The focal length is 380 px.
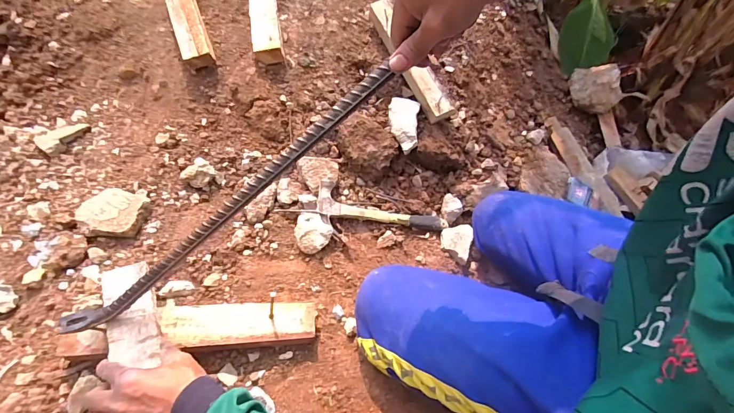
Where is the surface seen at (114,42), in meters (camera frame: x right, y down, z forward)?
(-0.560, -0.363, 0.832)

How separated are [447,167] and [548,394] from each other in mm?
531

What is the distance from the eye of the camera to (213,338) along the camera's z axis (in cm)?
53.5

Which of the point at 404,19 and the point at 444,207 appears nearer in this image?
the point at 404,19

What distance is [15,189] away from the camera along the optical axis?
671 millimetres

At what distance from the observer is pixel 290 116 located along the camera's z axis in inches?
30.80

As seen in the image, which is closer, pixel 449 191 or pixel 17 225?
pixel 17 225

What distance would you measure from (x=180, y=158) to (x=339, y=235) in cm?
34.2

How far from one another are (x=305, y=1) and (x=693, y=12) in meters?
0.96

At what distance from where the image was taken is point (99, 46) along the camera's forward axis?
2.717 feet

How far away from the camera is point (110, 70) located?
0.82 m

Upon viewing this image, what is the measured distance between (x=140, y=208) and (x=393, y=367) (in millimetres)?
492

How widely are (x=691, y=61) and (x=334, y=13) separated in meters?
1.01

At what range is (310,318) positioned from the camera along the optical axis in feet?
1.90

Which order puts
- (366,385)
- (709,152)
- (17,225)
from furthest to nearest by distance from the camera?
(17,225) > (366,385) > (709,152)

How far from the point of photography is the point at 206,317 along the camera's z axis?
0.55 m

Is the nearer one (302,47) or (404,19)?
(404,19)

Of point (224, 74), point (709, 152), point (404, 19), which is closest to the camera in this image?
point (709, 152)

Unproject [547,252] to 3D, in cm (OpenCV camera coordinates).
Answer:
(30.6, 7.7, 63.6)

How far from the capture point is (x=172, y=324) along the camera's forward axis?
0.53 metres

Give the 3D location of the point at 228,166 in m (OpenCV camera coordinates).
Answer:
(-0.273, -0.078, 0.739)

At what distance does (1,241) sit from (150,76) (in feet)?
1.35

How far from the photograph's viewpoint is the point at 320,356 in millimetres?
584
